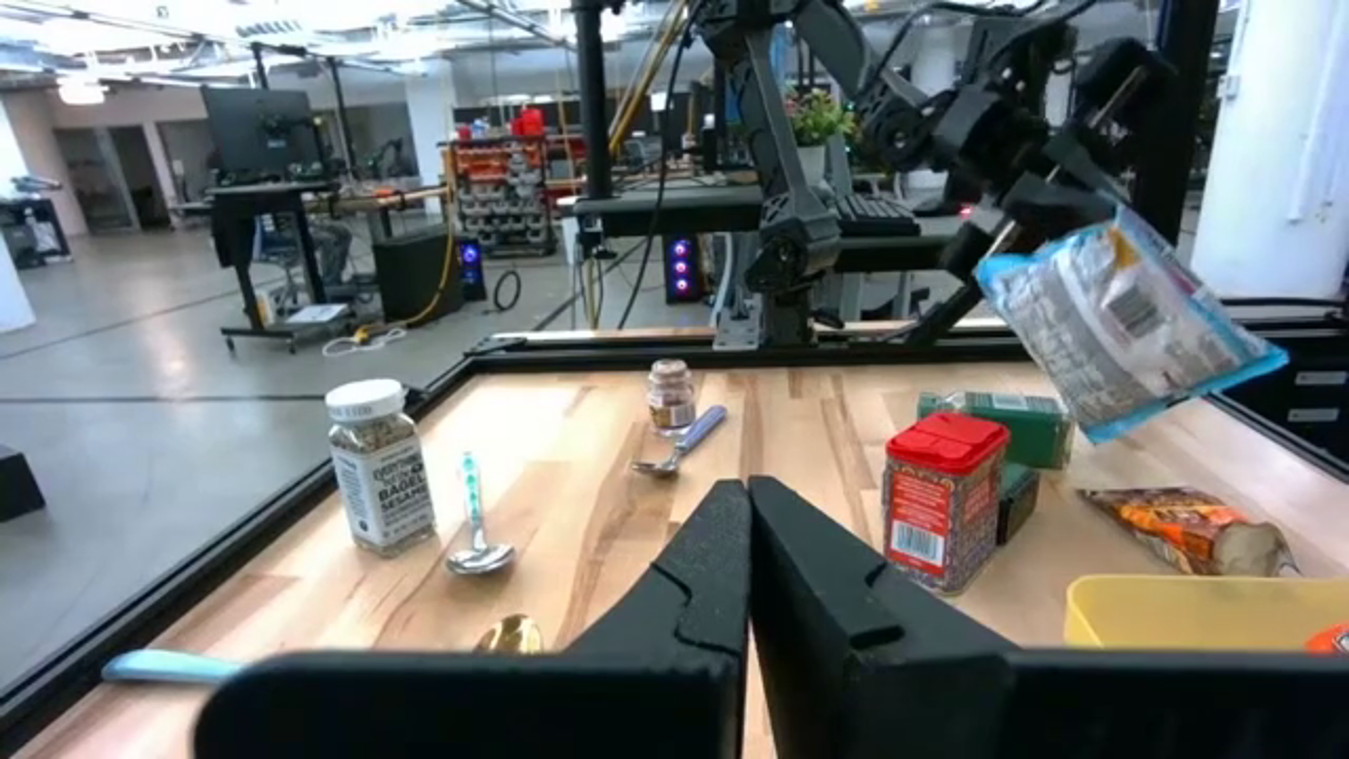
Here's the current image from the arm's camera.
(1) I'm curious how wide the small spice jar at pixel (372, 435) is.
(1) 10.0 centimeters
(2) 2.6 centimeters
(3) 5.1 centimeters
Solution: (3) 5.1 centimeters
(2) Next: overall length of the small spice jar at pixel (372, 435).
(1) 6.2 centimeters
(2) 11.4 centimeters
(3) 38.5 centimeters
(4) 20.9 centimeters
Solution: (2) 11.4 centimeters
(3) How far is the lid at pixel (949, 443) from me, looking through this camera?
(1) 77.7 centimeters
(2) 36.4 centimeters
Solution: (2) 36.4 centimeters
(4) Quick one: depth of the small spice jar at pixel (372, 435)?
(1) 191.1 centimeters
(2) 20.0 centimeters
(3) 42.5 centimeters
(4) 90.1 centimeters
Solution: (3) 42.5 centimeters
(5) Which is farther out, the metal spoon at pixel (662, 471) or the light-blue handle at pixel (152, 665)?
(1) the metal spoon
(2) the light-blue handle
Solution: (1) the metal spoon
